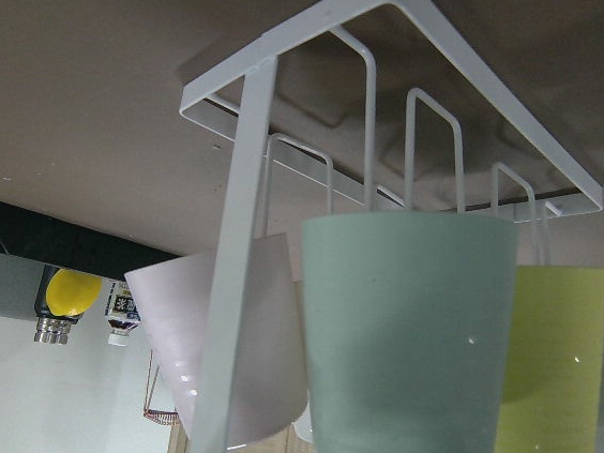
What's the range from the camera to the spot at pixel (175, 287)? [inches] No need to be exact.
Answer:
8 in
Now find how far the spot at pixel (177, 58) is from the spot at pixel (454, 417). [inches] No need to be exact.
Answer:
7 in
What's the range from the camera to the spot at pixel (511, 340)? [inches] No need to be exact.
Answer:
7 in
How far off is the spot at pixel (477, 183) from whoever took this picture? [inches] No need to be exact.
Answer:
13 in
